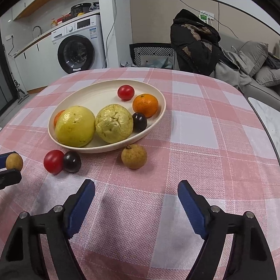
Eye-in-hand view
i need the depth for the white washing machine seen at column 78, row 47 About 116.3 centimeters from the camera.
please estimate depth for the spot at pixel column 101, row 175 About 14.5 centimeters from the camera.
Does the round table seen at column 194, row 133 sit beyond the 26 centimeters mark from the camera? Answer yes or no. no
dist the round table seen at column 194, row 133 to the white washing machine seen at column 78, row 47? About 168.1 centimeters apart.
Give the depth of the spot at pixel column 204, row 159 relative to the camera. The depth is 15.4 centimeters.
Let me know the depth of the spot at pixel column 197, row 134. I'd estimate 18.5 centimeters.
